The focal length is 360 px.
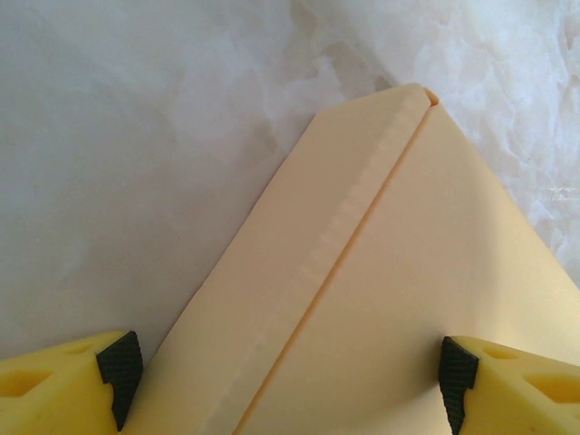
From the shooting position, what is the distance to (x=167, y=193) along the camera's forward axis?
88 mm

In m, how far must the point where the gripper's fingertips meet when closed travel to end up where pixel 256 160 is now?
0.051

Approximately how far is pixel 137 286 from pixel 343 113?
69 mm

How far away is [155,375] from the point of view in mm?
86

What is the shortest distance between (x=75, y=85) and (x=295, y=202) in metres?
0.055

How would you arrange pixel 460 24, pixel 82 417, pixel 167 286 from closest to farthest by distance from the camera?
pixel 82 417, pixel 167 286, pixel 460 24

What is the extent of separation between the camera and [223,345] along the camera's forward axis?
7.4cm

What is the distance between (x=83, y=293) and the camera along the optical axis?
83mm

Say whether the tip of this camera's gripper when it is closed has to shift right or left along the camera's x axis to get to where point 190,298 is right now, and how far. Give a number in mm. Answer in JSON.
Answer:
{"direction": "left", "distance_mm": 26}

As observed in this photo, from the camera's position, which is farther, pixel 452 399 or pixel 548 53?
pixel 548 53

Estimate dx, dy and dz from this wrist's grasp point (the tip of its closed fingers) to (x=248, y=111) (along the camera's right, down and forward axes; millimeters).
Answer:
(-10, -63, 1)

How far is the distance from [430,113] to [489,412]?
0.207 feet

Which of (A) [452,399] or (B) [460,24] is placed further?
(B) [460,24]

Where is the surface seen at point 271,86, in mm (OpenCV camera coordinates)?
(-3, -36, 96)

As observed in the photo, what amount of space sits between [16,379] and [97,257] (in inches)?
1.10

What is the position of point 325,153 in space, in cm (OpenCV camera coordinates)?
(1.0, -1.6, 8.8)

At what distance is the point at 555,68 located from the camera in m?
0.151

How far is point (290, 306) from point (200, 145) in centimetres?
4.7

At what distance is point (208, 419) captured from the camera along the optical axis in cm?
6.5

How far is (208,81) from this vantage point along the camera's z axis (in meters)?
0.089

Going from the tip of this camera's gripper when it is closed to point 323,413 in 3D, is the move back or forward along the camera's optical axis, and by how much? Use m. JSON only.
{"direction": "back", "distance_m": 0.018}

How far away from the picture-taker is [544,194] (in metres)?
0.161

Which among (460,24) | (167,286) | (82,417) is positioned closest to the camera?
(82,417)

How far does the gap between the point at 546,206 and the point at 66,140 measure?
0.189m

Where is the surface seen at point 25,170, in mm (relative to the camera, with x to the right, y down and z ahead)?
(-55, -11, 75)

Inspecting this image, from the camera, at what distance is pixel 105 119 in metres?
0.080
